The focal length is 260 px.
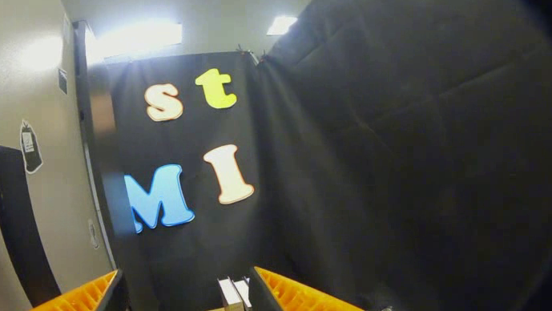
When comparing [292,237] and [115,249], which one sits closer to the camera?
[115,249]

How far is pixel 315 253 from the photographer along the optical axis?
2.920 ft

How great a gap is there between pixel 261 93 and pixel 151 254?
0.97 meters

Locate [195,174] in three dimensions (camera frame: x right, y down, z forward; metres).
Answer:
(-0.318, 0.086, 0.980)

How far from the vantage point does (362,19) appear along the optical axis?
0.77 meters

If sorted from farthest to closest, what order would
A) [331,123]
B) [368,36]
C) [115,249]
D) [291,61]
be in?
[291,61]
[331,123]
[368,36]
[115,249]

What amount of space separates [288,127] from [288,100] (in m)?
0.15

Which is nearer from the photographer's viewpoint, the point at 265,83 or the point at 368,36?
the point at 368,36

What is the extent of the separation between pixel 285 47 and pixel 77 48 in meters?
1.01

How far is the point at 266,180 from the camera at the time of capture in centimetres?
106.3

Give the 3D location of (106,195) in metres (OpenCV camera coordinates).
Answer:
(-0.259, 0.073, 0.327)

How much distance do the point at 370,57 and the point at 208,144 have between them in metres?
0.76

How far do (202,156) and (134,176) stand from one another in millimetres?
294

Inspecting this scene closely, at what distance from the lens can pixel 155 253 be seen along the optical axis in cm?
80.1

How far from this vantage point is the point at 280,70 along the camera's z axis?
1.20 metres

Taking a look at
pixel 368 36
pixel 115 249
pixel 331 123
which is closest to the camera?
pixel 115 249

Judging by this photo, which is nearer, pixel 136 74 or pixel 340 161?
pixel 340 161

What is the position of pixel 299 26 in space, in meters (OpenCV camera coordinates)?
(0.160, -0.663, 1.061)

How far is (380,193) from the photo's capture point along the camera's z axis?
760 mm

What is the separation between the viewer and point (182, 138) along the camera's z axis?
3.377 feet

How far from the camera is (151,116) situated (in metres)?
1.02

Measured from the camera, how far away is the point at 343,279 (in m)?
0.82

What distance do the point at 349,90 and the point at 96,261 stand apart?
2.914 ft
